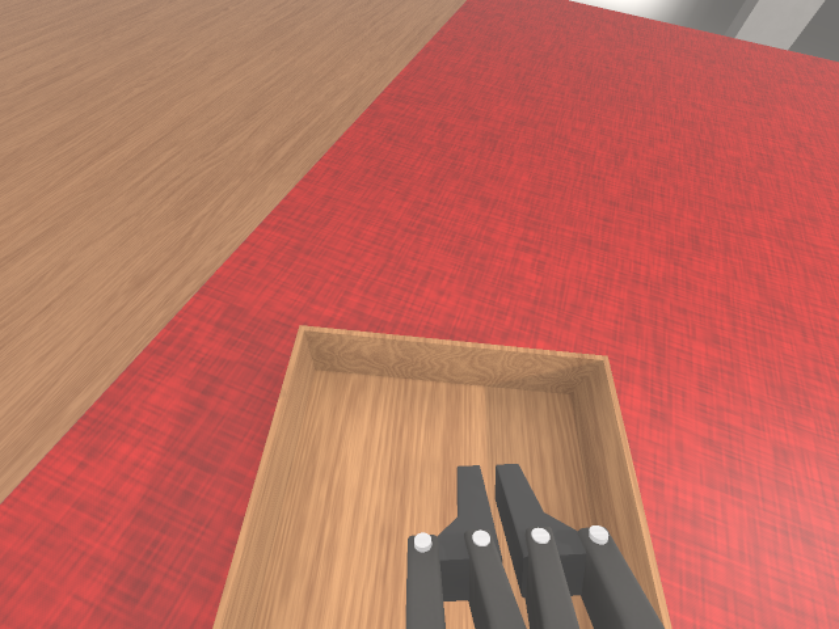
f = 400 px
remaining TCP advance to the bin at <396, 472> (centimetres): 10.9
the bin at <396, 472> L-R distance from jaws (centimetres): left 3.6
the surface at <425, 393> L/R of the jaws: left
